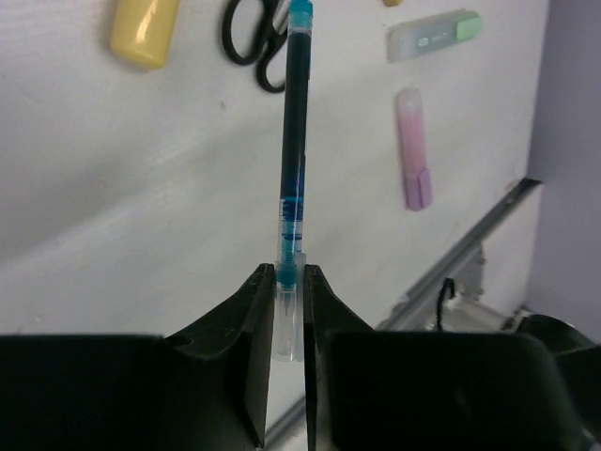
From the viewpoint of someone standing in front of the camera but facing toward the lens, on which side, right or left, does the pink highlighter seen at (x=409, y=116) sit relative to the yellow highlighter seen at (x=145, y=23)?
A. left B. right
A. left
Consider two claims. First: the pink highlighter seen at (x=409, y=116) is farther from the lens than the yellow highlighter seen at (x=145, y=23). Second: the yellow highlighter seen at (x=145, y=23) is farther from the lens than the pink highlighter seen at (x=409, y=116). Which one is wrong, the second claim or the first claim?
A. the first claim B. the second claim
B. the second claim
If a hand at the photo's centre retreats from the yellow highlighter seen at (x=145, y=23), does it go left or right?
A. left B. right
B. right
Suppose a robot must pull the pink highlighter seen at (x=409, y=116), not push it, so it ends up further off-centre in the image. Which side of the pink highlighter seen at (x=409, y=116) should the gripper hold, left or right?
A. right B. left
A. right
